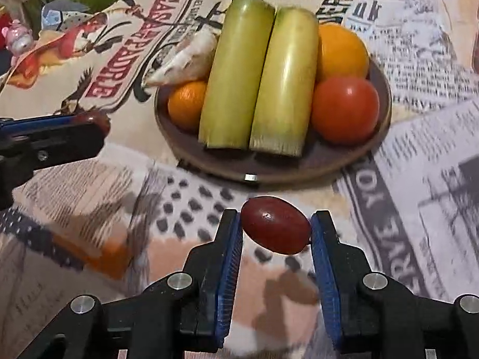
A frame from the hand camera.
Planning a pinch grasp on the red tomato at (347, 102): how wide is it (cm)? The true width of the red tomato at (347, 102) is 4.4 centimetres.
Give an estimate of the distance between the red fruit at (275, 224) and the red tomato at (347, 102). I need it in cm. The red fruit at (275, 224) and the red tomato at (347, 102) sit about 11.5 centimetres from each other.
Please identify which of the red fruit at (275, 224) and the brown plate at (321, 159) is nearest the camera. Between the red fruit at (275, 224) and the brown plate at (321, 159), the lens is nearest to the red fruit.
